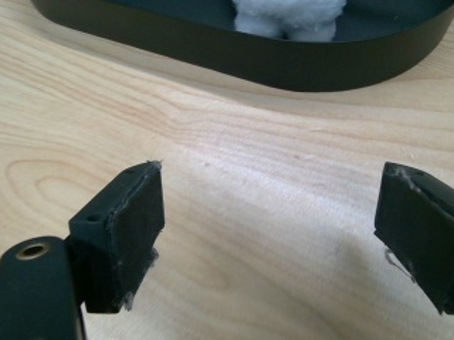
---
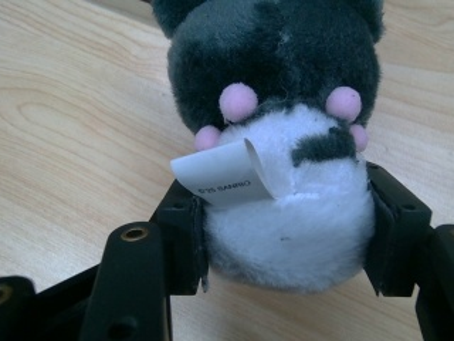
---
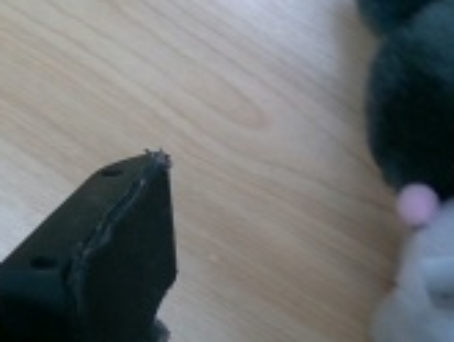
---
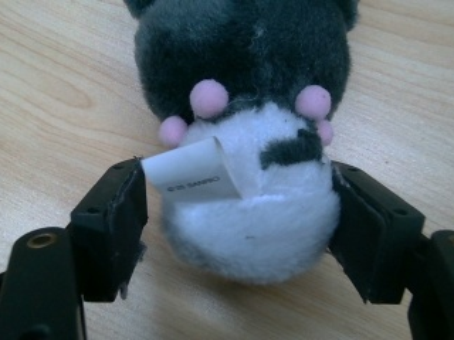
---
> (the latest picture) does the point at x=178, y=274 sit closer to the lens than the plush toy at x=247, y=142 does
No.
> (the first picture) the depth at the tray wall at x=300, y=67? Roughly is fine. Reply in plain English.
Depth: 0.14 m.
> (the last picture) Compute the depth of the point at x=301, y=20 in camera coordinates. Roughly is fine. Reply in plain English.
Depth: 0.09 m.
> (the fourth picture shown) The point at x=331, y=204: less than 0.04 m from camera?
No.
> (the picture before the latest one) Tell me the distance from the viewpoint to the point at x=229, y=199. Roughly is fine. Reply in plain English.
0.17 m from the camera.
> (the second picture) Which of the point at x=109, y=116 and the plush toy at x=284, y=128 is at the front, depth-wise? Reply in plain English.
Going with the plush toy at x=284, y=128.
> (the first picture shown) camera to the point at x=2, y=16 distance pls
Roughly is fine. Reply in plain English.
It's 0.23 m away.
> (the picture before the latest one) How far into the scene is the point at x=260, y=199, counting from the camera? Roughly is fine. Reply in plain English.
The depth is 0.17 m.
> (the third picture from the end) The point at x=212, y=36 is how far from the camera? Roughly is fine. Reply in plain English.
Around 0.08 m.
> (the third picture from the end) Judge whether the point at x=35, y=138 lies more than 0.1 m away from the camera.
Yes.
